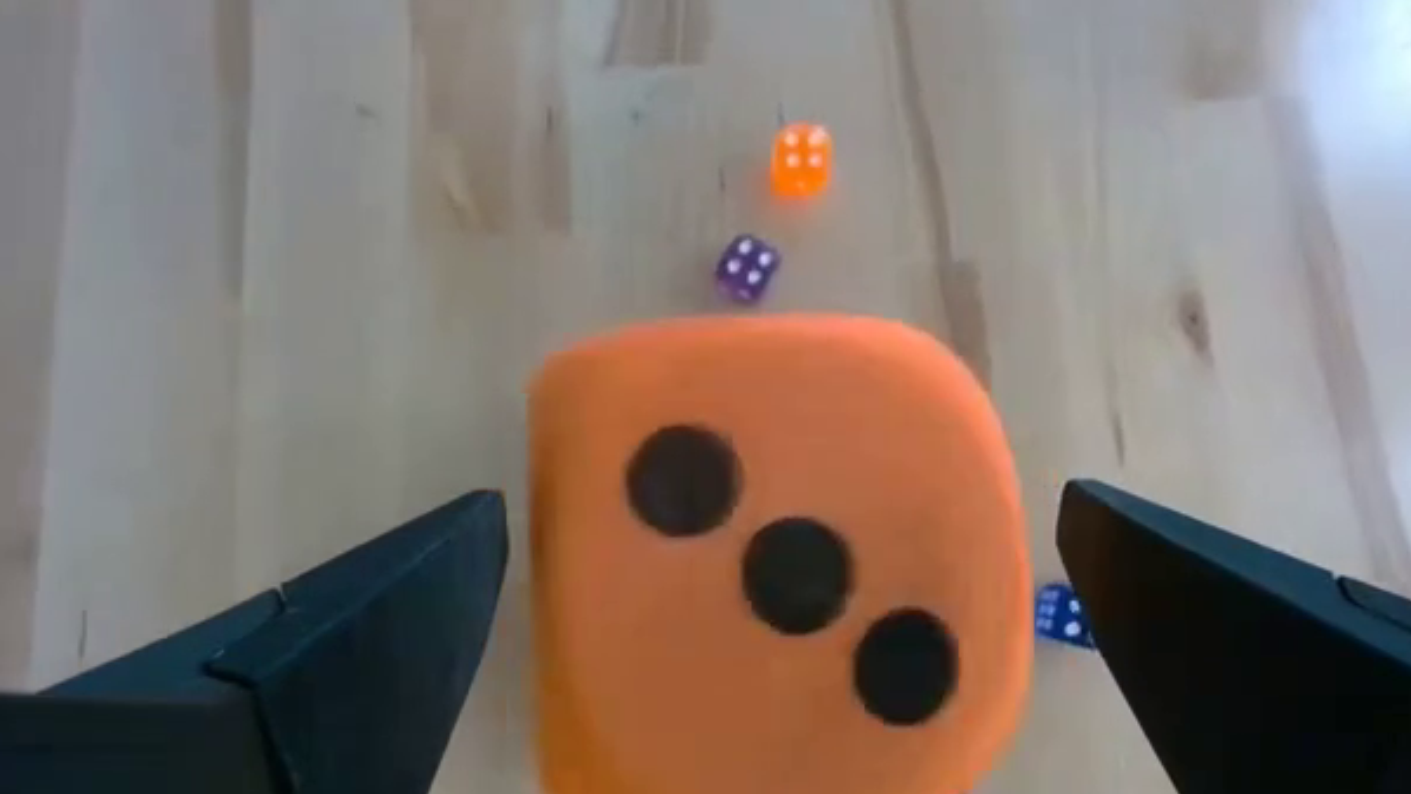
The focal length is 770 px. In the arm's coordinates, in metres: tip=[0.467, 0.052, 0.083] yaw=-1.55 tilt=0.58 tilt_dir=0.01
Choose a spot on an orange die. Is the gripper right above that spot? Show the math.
Orange die: at (780, 571)
Spot straight below the gripper: (802, 527)
Offset right in the image: about -0.003 m
Offset up in the image: about -0.007 m
Image right, in the arm's axes = (cos(yaw), sin(yaw)) = (cos(-1.55), sin(-1.55)) = (0.021, -1.000)
Image up, in the arm's axes = (-sin(yaw), cos(yaw)) = (1.000, 0.021)
Move = offset right * image right + offset up * image up = -0.003 * (0.021, -1.000) + (-0.007) * (1.000, 0.021) = (-0.007, 0.003) m
Goal = tip + move = (0.467, 0.052) + (-0.007, 0.003) = (0.460, 0.055) m
Length of the move = sqrt((-0.007)^2 + 0.003^2) = 0.008 m
Lined up (within 0.02 m)? 0.008 < 0.02, so yes
